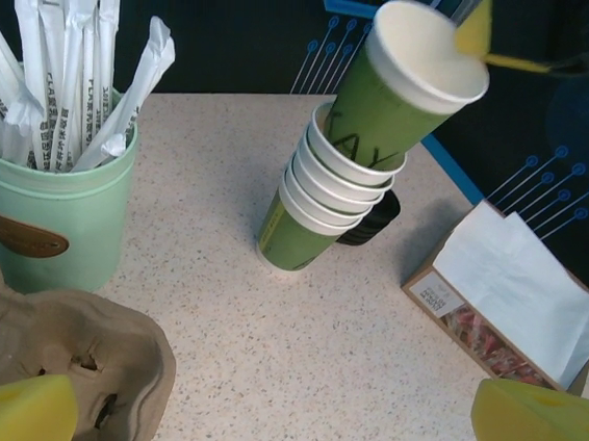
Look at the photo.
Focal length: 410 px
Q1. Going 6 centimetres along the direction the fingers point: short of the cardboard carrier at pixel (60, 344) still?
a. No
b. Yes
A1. b

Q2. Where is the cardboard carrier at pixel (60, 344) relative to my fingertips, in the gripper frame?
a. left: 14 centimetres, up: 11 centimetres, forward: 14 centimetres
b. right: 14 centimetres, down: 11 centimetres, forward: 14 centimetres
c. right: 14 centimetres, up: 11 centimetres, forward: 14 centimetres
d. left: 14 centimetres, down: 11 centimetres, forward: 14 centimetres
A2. d

